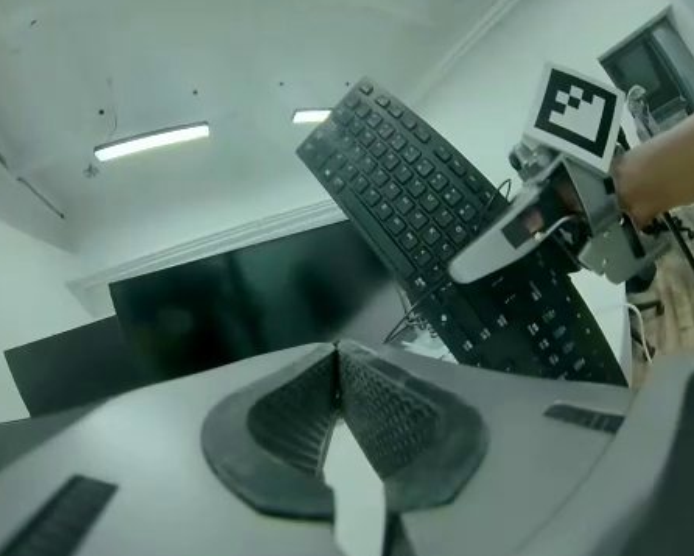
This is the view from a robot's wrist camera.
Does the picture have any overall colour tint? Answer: Yes, a slight greenish tint.
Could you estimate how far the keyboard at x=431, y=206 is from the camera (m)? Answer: 0.20
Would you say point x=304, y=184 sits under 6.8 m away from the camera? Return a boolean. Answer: true
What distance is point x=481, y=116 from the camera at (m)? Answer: 2.44
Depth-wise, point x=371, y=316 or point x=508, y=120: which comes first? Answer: point x=371, y=316
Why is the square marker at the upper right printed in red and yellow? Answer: It isn't red and yellow; the square marker has a black and white pattern.
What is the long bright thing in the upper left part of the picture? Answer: It is a lit ceiling light.
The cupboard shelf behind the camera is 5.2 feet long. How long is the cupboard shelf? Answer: The cupboard shelf is 5.2 feet long.
